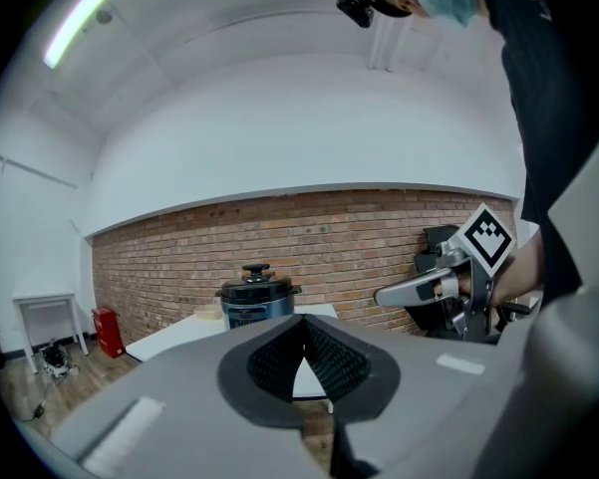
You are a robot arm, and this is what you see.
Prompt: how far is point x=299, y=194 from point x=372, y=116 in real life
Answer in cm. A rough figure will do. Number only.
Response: 78

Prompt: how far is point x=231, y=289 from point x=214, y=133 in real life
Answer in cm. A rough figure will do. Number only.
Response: 108

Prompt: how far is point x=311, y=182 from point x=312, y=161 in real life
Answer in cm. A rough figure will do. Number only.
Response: 13

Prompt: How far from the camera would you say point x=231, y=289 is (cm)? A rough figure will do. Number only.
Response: 41

